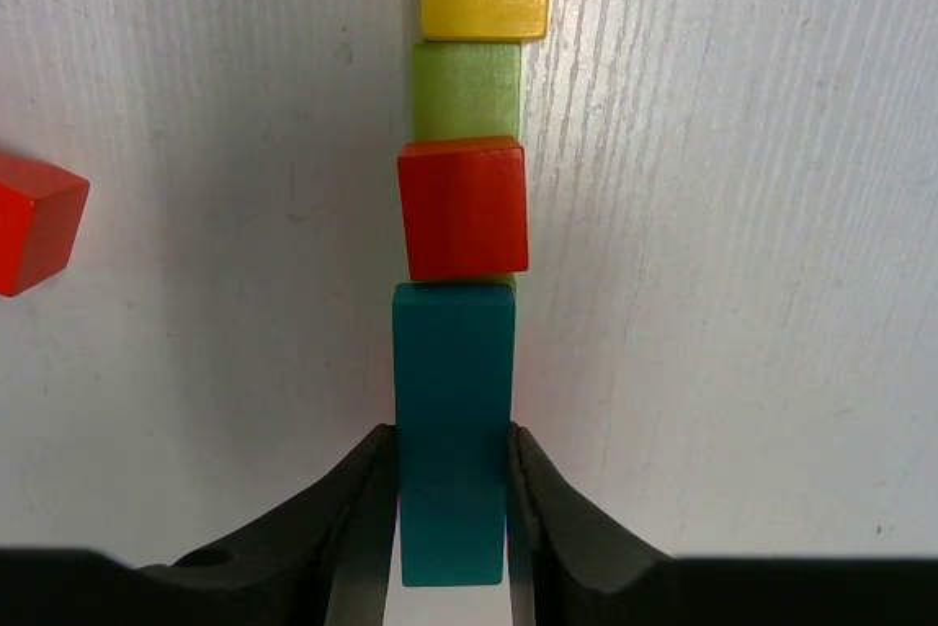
which object is closer to the fingertips, the teal wooden bar or the red cube at column 463, row 208? just the name please. the teal wooden bar
If the robot picked up the green cube at column 466, row 90 and carried it over to the red cube at column 463, row 208, would it move up or down in the image? down
